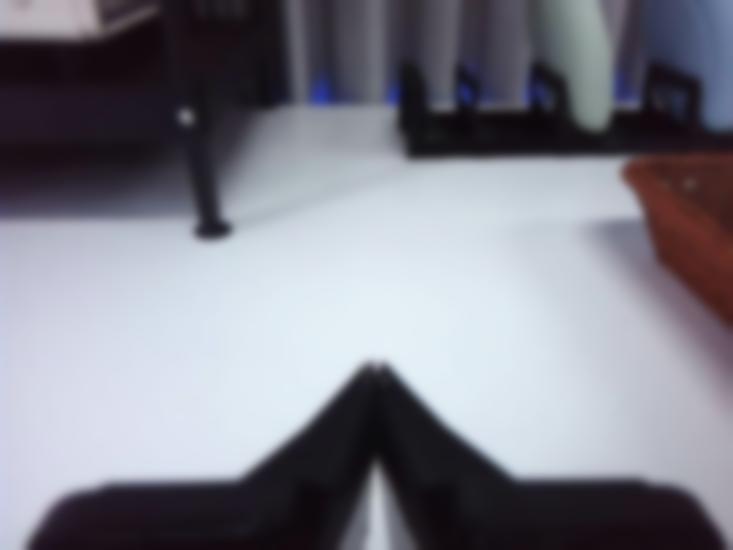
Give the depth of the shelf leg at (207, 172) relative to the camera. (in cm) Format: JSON {"result_cm": 37.8}
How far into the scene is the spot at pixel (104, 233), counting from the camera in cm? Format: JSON {"result_cm": 41.1}
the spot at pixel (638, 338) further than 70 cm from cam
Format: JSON {"result": false}
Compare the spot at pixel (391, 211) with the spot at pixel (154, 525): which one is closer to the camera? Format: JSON {"result": "spot at pixel (154, 525)"}
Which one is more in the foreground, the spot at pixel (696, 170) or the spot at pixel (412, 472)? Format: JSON {"result": "spot at pixel (412, 472)"}
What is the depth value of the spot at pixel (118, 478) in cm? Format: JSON {"result_cm": 22.8}
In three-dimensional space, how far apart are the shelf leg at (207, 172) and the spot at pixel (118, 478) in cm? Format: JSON {"result_cm": 22.3}
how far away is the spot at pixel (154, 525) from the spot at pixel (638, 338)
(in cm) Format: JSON {"result_cm": 31.6}
